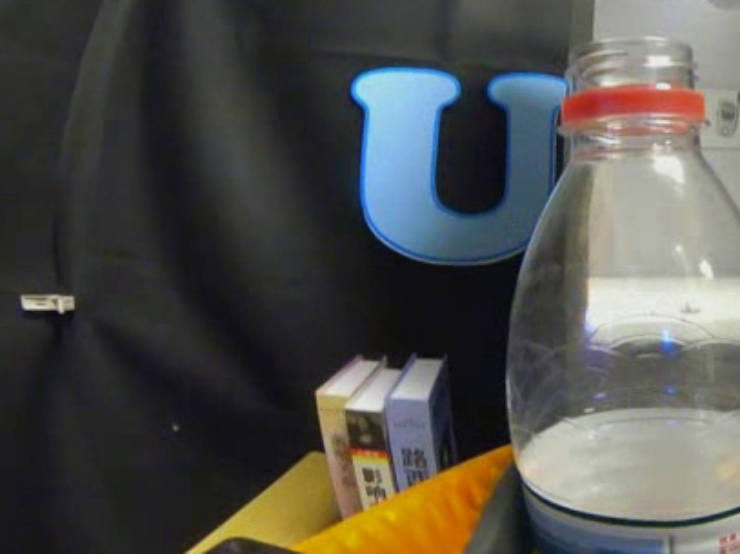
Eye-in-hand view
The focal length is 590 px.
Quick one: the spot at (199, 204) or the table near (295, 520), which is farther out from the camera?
The spot at (199, 204)
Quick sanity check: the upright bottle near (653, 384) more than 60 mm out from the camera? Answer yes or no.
Yes
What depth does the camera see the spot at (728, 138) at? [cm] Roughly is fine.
~52 cm
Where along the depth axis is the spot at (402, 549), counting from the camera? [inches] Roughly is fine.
~4 in
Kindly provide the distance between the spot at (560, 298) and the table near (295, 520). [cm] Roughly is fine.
~70 cm
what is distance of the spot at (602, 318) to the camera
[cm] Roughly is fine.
~10 cm
